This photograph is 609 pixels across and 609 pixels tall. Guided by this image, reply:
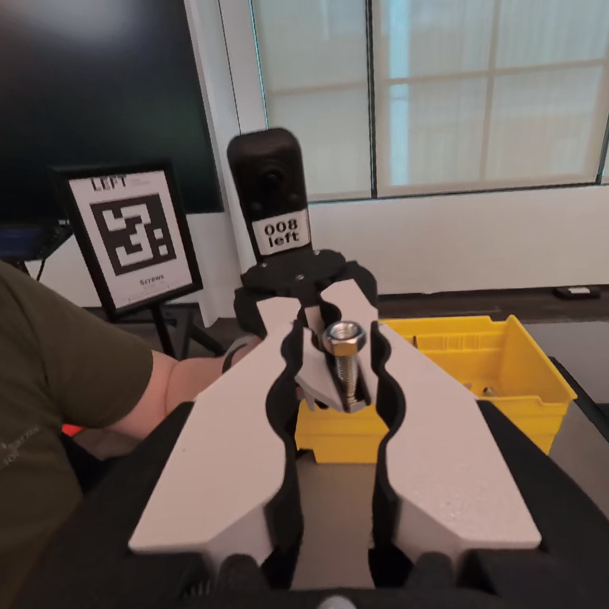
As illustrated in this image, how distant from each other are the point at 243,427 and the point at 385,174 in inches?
116.23

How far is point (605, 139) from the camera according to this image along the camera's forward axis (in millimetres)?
2520

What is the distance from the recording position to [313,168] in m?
2.890

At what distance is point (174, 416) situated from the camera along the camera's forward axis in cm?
9.0

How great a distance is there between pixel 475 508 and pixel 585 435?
0.494 meters

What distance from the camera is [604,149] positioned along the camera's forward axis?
8.314 ft

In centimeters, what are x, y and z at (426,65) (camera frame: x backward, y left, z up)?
(-258.3, -79.6, 148.4)

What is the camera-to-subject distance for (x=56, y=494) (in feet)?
1.151

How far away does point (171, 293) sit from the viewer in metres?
0.993

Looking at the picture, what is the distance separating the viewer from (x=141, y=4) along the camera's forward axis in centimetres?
133.1

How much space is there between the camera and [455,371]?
22.34 inches

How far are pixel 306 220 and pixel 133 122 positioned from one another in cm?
139.2

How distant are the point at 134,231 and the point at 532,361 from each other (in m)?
0.833

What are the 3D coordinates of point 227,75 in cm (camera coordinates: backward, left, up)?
(-265.0, 45.5, 138.1)

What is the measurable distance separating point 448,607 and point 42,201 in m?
1.891

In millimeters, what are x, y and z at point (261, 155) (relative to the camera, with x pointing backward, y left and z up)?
(-246, 24, 86)

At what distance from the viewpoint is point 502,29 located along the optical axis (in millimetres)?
2459
